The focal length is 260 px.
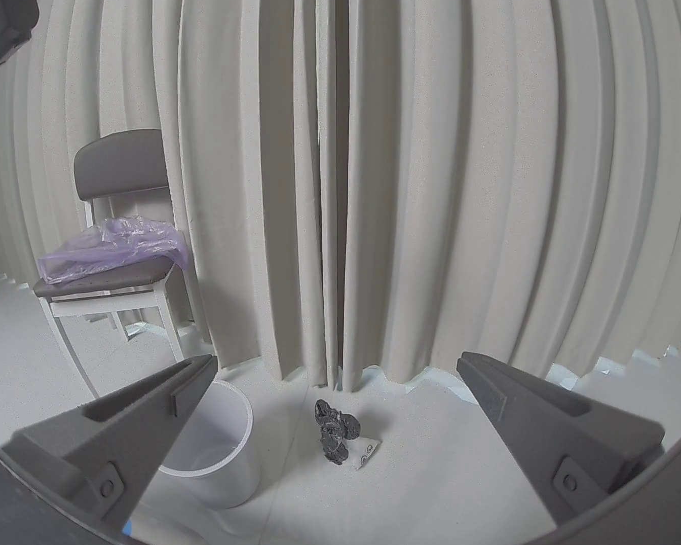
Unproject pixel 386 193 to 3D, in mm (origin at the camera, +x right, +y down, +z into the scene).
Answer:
(115, -190, 617)

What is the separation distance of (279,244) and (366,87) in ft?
1.35

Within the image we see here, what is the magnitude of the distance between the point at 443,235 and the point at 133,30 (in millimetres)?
1195

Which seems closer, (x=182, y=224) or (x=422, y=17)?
(x=422, y=17)

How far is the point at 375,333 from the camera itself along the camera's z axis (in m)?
0.80

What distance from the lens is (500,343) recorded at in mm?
658

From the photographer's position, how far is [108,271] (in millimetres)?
498

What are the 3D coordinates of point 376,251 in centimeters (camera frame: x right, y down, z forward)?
(9.2, -5.1, 66.3)

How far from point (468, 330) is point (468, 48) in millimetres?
730

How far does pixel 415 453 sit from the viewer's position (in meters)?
0.61

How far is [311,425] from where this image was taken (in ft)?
2.29

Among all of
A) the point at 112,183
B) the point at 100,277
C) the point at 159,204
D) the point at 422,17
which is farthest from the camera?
the point at 159,204

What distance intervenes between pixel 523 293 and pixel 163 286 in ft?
2.90

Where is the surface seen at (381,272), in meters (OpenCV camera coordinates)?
(0.112, 0.001, 0.709)

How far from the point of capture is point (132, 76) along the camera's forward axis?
574 millimetres

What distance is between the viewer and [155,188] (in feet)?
2.50

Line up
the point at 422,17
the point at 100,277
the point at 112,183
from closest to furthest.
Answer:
the point at 422,17, the point at 100,277, the point at 112,183

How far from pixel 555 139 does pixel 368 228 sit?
46.7 centimetres

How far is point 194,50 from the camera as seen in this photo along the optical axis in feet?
1.43

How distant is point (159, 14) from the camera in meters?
0.43

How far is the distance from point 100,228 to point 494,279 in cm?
113.3

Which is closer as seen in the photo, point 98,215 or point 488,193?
point 488,193
